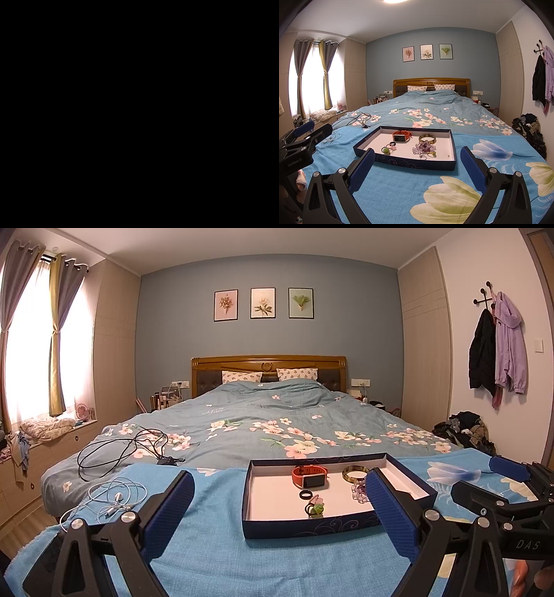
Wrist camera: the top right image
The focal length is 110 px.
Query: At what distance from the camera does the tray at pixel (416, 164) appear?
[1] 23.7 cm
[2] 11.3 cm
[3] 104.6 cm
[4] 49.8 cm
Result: 1
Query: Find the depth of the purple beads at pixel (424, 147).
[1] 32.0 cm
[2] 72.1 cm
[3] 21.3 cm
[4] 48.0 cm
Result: 1
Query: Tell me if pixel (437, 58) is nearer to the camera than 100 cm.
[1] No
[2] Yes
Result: 1
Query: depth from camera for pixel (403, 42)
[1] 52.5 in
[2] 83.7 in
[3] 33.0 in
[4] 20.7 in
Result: 2
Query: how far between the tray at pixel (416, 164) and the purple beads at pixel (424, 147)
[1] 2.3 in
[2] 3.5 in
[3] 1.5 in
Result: 2
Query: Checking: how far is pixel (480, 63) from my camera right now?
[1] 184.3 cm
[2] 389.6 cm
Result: 1
